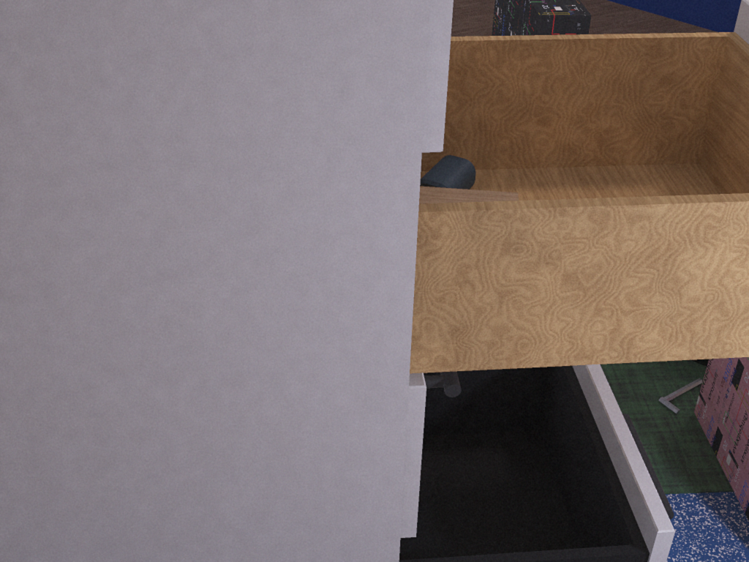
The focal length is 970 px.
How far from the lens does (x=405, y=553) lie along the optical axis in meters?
0.762

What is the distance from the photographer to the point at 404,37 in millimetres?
408

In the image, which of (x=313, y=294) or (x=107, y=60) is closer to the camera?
(x=107, y=60)

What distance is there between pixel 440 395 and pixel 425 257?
375 mm

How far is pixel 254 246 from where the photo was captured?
1.508 ft

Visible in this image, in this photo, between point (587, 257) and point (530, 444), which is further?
point (530, 444)

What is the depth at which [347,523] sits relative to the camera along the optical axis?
0.578m

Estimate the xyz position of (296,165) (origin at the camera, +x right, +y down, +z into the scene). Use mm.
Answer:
(-35, -52, 437)

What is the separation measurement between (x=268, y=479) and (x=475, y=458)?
13.21 inches

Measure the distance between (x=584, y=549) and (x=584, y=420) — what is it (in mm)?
126

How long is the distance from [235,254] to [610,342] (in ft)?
0.702

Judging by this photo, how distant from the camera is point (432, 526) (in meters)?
0.785

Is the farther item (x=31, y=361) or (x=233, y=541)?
(x=233, y=541)

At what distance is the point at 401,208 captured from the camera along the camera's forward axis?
1.496 ft

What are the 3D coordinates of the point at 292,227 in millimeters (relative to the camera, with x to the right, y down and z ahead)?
(-39, -25, 456)

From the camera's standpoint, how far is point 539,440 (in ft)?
2.848

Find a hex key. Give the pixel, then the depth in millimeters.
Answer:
[677, 394], 931 millimeters

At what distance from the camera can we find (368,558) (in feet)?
1.965
